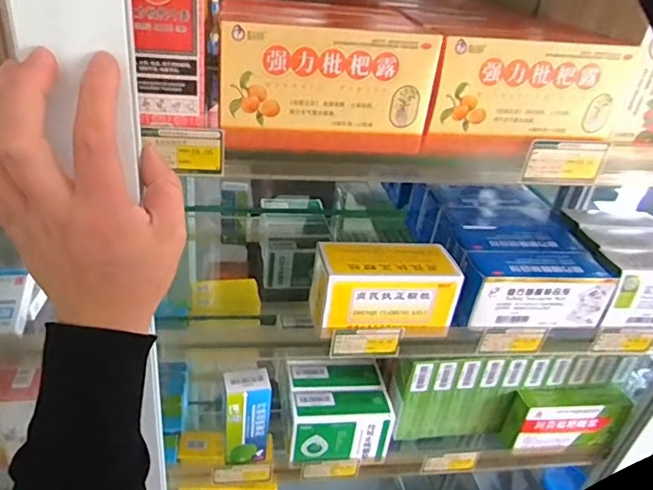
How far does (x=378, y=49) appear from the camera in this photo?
1.232 feet

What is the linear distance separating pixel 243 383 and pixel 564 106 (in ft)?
1.353

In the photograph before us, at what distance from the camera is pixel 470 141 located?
1.407 ft

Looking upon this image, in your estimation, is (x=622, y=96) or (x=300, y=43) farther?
(x=622, y=96)

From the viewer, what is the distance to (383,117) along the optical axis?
402 mm

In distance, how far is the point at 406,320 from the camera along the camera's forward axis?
524 mm

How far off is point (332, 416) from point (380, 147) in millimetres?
332

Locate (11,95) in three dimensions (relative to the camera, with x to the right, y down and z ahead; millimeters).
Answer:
(-151, -72, 235)

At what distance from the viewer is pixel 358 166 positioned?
0.430 metres

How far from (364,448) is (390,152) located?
386mm

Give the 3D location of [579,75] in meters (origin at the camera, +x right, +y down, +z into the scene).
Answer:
(0.196, -0.132, 0.418)

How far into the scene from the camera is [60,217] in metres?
0.257

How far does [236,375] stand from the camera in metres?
0.574

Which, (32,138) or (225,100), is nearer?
(32,138)

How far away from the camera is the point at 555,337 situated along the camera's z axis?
22.54 inches

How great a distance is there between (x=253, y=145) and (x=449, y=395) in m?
0.424

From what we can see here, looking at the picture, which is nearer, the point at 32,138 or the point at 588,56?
the point at 32,138

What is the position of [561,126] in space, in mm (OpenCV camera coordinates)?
(192, -98, 439)

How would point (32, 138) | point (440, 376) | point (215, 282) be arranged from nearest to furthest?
1. point (32, 138)
2. point (440, 376)
3. point (215, 282)

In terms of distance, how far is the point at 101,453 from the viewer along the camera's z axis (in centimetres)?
30.3

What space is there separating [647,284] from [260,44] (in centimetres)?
46.5

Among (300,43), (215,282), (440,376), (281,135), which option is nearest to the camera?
(300,43)

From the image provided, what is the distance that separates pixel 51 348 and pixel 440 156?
323 mm
